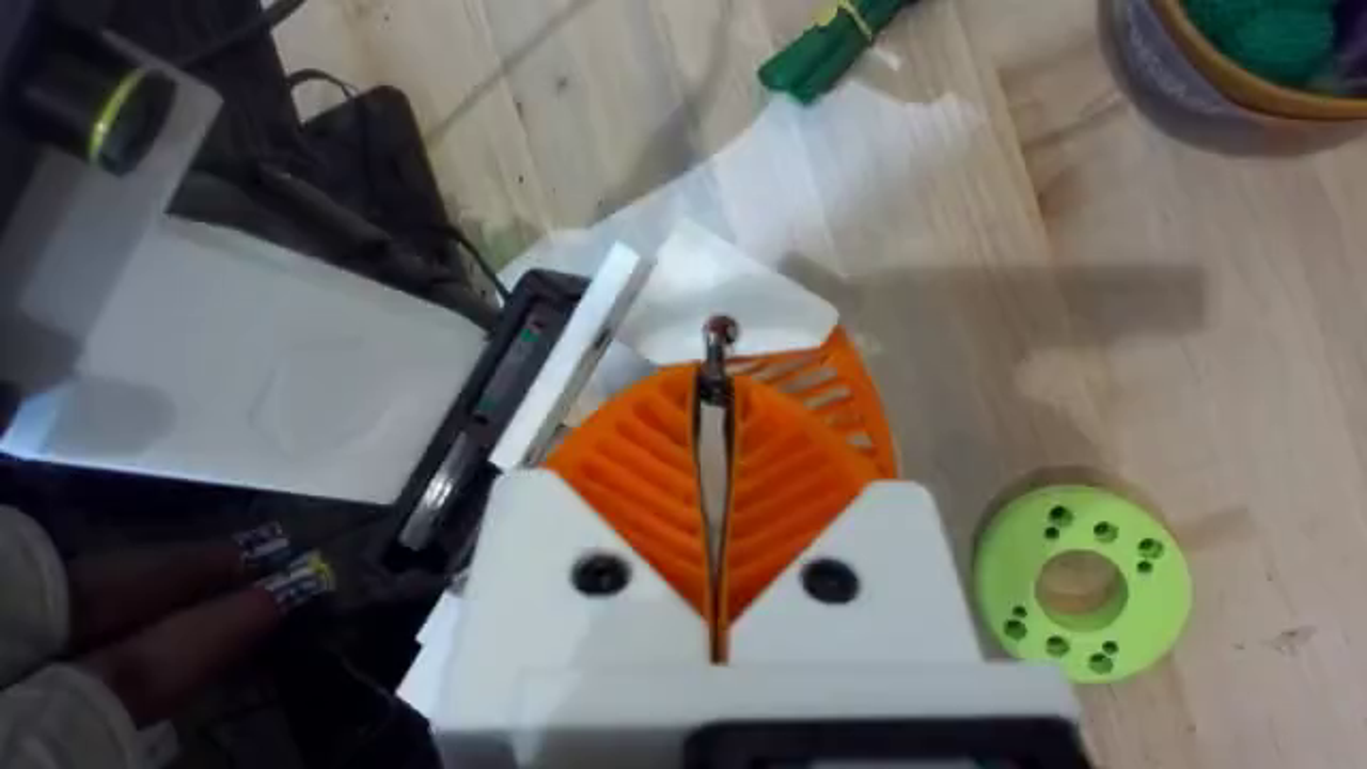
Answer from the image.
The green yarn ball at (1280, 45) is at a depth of 0.272 m.
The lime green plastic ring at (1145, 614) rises 0.024 m from the table.
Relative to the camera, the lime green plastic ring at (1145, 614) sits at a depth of 0.345 m.
